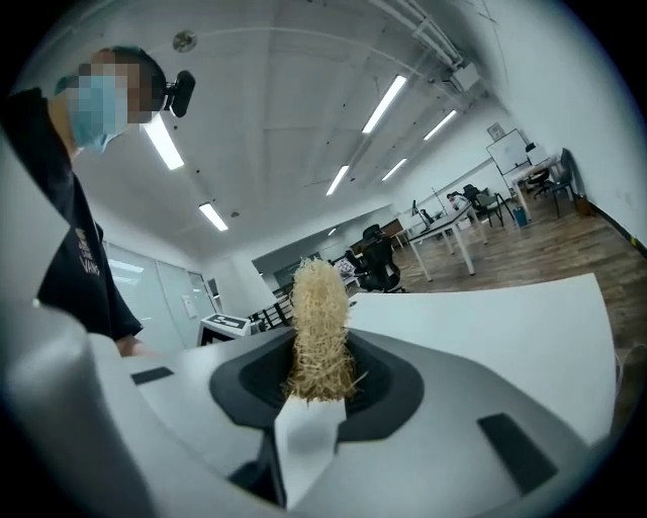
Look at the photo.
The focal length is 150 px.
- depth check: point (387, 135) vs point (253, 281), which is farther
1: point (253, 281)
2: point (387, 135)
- 2: point (387, 135)
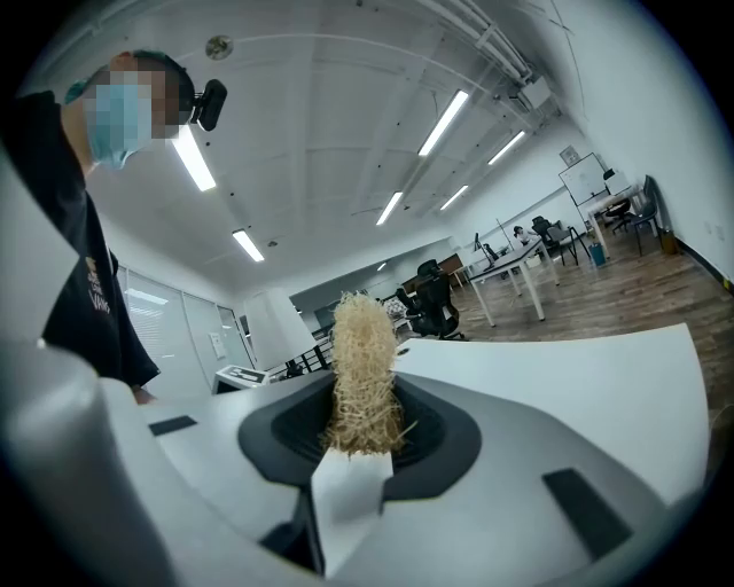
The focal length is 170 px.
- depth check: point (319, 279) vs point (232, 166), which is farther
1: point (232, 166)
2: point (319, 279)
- 2: point (319, 279)
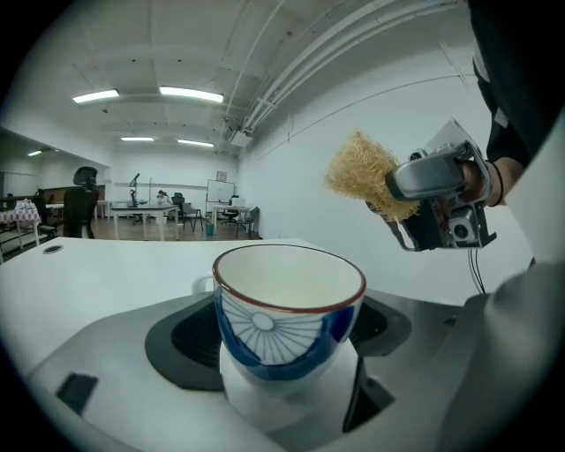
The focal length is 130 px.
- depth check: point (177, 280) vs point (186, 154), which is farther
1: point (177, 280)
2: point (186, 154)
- 2: point (186, 154)
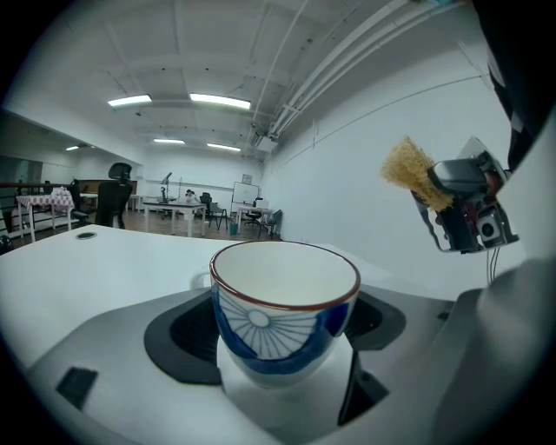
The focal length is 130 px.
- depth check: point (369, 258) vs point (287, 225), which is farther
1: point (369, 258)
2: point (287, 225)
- 2: point (287, 225)
